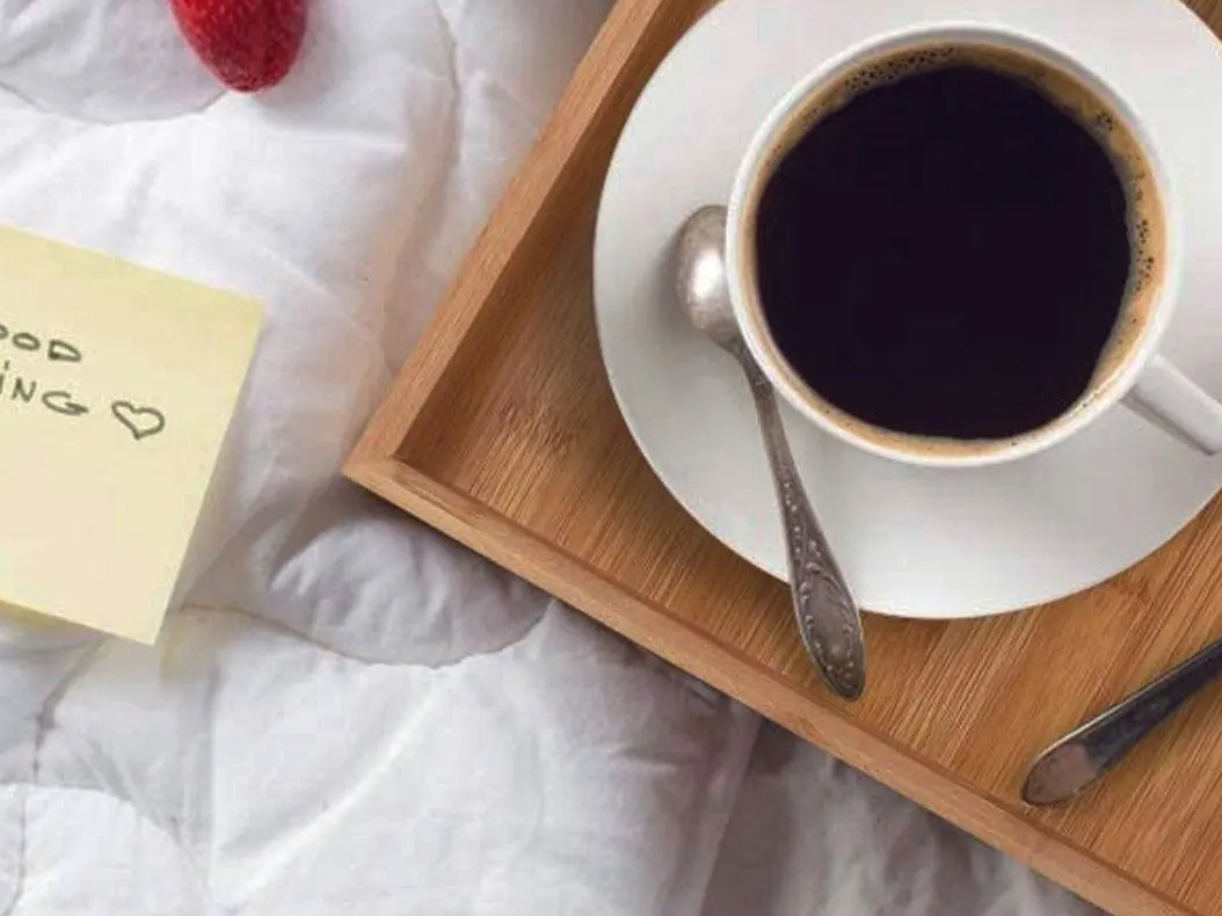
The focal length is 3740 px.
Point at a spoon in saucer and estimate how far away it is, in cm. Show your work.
Location: (798, 518)
Edges: (691, 212), (853, 695)
Size in pixels = sqrt((853 - 691)**2 + (695 - 212)**2) = 509 px
Real size ~ 10.1 cm
Distance = focal length * real size / size in pixels = 3740 * 10.1 / 509 = 74.2 cm
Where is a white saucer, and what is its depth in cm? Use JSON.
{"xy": [1004, 498], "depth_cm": 74.8}
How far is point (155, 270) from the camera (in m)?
0.768
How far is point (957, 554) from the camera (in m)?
0.747
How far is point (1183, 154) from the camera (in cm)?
75.2
